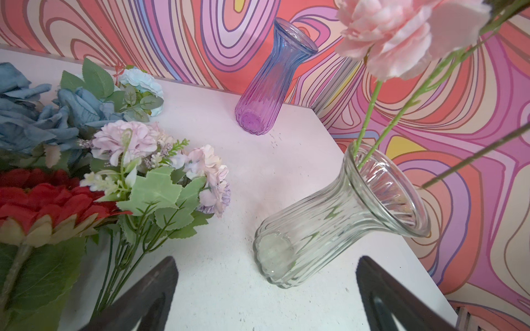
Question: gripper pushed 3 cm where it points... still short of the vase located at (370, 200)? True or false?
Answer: true

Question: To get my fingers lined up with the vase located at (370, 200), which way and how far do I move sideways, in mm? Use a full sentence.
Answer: Lining my fingers up with the vase located at (370, 200) takes a sideways move of 85 mm right.

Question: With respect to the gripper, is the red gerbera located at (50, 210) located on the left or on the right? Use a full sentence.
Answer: The red gerbera located at (50, 210) lies to the gripper's left.

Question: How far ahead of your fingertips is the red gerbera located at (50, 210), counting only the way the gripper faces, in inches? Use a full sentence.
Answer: For the fingertips to be even with the red gerbera located at (50, 210), the arm must advance 1.3 in.

